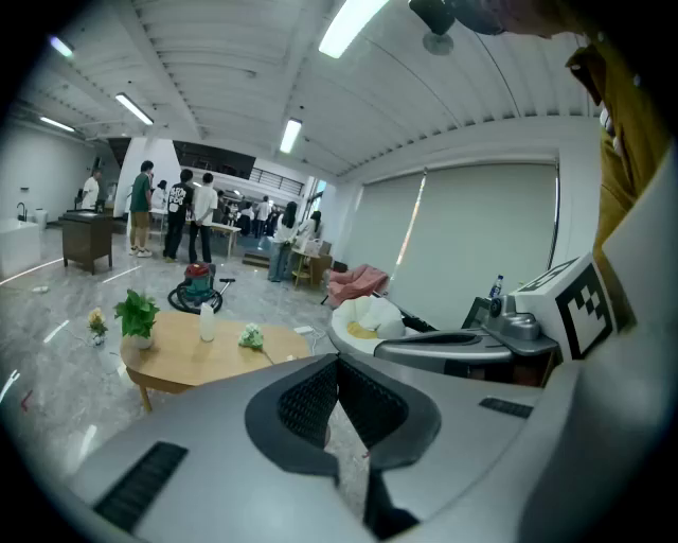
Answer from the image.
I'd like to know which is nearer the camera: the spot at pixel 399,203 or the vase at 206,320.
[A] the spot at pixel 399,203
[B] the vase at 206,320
[B]
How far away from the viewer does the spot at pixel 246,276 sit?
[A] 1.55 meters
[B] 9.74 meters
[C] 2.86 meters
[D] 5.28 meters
[C]
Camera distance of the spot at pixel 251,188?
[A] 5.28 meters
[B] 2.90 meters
[A]
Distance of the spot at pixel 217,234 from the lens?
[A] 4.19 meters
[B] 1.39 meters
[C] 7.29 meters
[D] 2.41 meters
[A]
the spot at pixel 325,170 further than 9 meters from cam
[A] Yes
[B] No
[B]
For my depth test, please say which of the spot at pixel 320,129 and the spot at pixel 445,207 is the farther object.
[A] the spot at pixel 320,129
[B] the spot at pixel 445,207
[A]
